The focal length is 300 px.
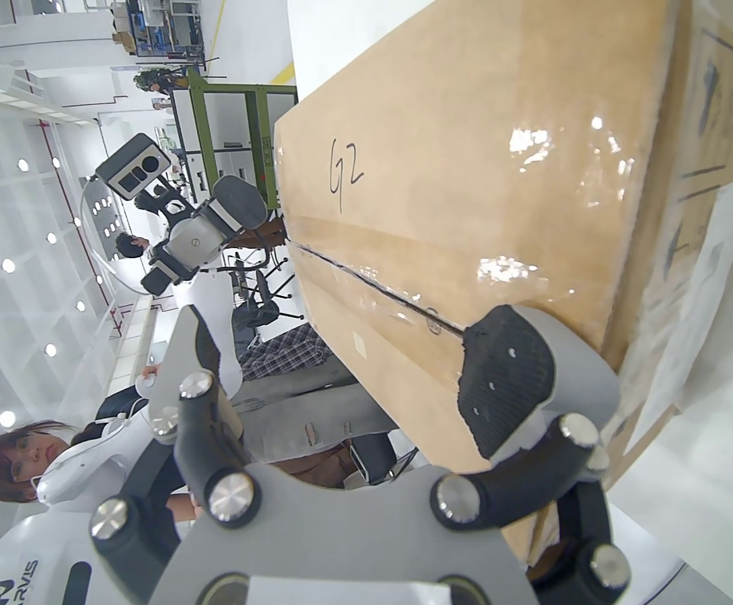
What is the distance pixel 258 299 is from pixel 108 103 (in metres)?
4.642

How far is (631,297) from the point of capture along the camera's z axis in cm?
6.5

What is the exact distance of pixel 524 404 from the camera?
0.074 m

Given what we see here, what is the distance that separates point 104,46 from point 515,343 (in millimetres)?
6808

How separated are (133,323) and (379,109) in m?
7.089

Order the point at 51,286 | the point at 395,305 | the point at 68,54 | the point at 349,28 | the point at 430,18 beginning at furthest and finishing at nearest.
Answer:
the point at 51,286 > the point at 68,54 > the point at 349,28 > the point at 395,305 > the point at 430,18

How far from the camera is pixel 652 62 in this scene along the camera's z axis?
5.1 centimetres

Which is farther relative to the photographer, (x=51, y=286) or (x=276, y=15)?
(x=51, y=286)

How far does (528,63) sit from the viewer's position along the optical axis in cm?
6.2

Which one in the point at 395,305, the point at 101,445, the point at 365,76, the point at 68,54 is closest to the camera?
the point at 365,76

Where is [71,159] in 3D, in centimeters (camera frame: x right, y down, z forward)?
(-546.8, -263.5, 494.2)

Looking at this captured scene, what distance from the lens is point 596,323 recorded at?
70 millimetres

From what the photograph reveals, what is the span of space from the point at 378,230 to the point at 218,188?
0.768 feet

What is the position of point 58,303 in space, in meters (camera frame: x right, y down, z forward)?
(-5.126, 0.023, 4.565)

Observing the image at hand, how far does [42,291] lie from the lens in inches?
171.02

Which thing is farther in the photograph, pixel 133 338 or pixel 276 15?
pixel 133 338

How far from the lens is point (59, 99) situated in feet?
14.367

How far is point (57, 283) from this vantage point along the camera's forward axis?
464.1cm

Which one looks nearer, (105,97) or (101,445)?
(101,445)

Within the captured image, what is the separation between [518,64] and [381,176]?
68 millimetres

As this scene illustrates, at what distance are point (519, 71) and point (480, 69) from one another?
1.2 cm

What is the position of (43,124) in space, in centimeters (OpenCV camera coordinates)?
(-593.1, -326.1, 470.8)

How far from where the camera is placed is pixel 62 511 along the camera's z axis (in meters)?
0.386
